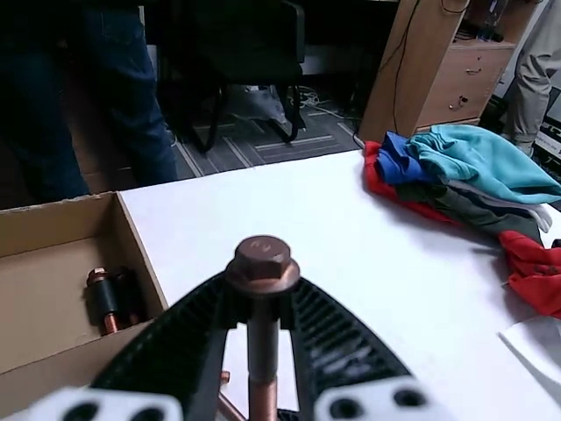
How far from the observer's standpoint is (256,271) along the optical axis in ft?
0.388

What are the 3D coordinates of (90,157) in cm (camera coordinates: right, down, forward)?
(-58.2, -16.5, 121.6)

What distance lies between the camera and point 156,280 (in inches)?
12.30

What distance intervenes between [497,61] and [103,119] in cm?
198.4

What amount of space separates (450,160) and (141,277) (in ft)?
1.212

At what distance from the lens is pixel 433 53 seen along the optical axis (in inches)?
75.42

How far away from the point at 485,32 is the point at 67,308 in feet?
7.892

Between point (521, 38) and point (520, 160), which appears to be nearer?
point (520, 160)

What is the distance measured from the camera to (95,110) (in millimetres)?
1131

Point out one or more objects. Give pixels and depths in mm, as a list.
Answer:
- copper-coloured hex-head metal bolt [261, 264]: 117 mm

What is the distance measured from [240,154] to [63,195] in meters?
1.208

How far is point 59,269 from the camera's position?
1.201 ft

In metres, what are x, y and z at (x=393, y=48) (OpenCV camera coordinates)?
(0.600, -0.870, 2.123)

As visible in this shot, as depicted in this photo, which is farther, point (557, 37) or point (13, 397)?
point (557, 37)

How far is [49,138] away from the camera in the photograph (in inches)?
35.39

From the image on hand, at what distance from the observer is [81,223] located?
0.386m

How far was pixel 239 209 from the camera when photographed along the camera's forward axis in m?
0.480

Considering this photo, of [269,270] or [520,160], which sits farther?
[520,160]
